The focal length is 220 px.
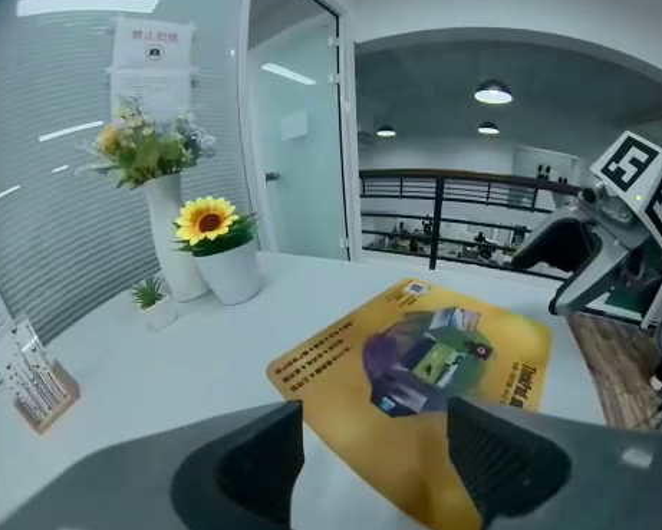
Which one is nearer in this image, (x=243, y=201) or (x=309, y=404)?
(x=309, y=404)

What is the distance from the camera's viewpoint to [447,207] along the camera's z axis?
4691mm

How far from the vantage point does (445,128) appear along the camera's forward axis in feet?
13.855

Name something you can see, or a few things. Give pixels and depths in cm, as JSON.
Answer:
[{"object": "mat", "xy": [417, 371], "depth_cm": 18.5}]

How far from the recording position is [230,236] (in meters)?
0.314

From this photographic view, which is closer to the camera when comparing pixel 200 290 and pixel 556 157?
pixel 200 290

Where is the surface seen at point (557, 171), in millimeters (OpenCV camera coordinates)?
(5378, -2615, 3446)

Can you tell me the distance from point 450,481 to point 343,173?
1.841 metres

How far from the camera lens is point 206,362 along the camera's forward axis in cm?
24.4

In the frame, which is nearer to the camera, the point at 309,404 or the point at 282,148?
the point at 309,404

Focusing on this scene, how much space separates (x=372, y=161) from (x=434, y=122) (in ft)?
5.894

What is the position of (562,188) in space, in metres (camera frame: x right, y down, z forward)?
(1.634, -0.646, 1.022)

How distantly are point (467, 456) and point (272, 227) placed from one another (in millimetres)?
2399

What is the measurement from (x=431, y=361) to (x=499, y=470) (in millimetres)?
173

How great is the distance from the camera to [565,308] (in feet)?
0.399

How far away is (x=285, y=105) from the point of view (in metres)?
1.700

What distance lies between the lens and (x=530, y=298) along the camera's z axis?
25.7 cm

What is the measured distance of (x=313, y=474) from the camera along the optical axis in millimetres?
116
